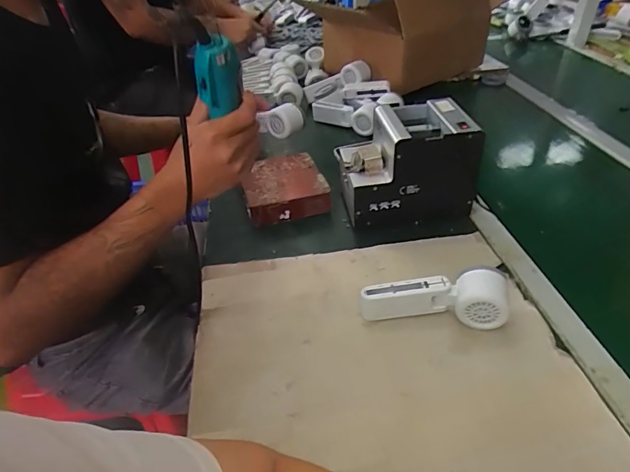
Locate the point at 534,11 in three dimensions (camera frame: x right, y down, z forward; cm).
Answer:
(72.4, -74.5, 146.3)

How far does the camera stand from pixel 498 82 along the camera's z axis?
1.185m

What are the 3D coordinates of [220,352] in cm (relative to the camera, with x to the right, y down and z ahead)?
(-10.8, 13.4, 50.6)

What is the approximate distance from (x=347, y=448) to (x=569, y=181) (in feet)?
4.870

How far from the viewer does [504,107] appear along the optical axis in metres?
1.275

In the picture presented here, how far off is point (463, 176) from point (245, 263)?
0.334 meters

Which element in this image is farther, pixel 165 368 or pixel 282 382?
pixel 165 368

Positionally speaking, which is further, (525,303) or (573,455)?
(525,303)

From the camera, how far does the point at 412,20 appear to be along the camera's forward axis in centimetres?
103.5

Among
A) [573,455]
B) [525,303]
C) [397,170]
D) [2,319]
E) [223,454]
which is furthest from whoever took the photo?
[397,170]

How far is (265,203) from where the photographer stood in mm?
679

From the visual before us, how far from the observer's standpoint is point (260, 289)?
1.915ft

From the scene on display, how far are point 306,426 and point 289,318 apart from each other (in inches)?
5.55

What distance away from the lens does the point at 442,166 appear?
2.029 ft

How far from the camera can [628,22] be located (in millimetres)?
1432

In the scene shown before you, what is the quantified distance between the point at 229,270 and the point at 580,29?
54.75 inches

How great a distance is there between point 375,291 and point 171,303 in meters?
0.420

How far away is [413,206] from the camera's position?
657mm

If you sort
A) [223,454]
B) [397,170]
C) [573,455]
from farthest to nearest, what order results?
[397,170], [573,455], [223,454]

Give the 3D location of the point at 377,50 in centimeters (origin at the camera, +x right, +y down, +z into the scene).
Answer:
(16.4, -48.4, 115.1)

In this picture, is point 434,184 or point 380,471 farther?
point 434,184

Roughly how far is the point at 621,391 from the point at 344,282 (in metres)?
0.316

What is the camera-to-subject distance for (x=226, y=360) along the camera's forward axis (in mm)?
497
